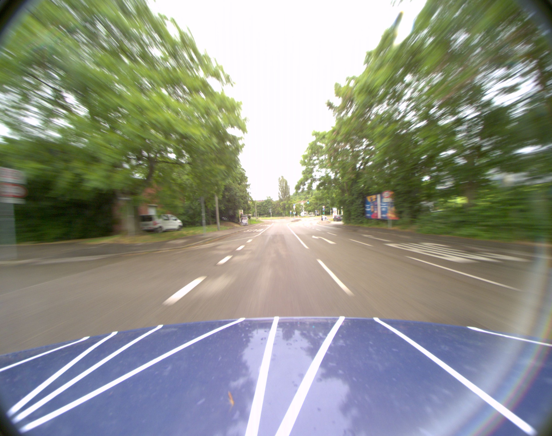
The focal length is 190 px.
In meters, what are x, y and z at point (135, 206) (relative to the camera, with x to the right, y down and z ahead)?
(-8.28, -0.80, 11.36)

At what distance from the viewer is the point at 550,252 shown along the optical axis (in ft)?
20.1

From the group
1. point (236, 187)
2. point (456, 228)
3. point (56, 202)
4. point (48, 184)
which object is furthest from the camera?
point (236, 187)

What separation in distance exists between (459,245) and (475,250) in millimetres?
867

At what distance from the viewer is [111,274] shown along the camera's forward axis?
6.20 metres

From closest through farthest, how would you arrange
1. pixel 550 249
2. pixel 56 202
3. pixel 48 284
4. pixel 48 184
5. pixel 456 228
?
1. pixel 48 284
2. pixel 550 249
3. pixel 456 228
4. pixel 48 184
5. pixel 56 202

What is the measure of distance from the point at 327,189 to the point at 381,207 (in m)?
10.3

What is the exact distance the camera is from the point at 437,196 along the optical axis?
12154 mm

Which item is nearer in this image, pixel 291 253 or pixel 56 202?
pixel 291 253

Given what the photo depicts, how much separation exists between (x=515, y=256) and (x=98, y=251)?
17.5m

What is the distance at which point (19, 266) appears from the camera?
7.34 meters

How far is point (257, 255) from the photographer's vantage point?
8780 millimetres

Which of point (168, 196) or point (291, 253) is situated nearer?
point (291, 253)

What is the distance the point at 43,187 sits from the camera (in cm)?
1138

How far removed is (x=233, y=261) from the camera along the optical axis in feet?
24.6

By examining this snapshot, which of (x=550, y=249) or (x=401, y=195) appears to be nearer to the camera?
(x=550, y=249)

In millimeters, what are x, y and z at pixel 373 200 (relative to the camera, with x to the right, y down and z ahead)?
(10711, -2151, 21518)

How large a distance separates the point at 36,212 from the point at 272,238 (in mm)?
14578

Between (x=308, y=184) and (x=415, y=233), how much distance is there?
19.6m

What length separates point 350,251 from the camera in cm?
882

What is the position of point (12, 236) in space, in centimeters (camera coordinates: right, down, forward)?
(-1575, 98, 1155)

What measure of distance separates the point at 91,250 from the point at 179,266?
22.6 feet

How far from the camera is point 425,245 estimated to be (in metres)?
9.69
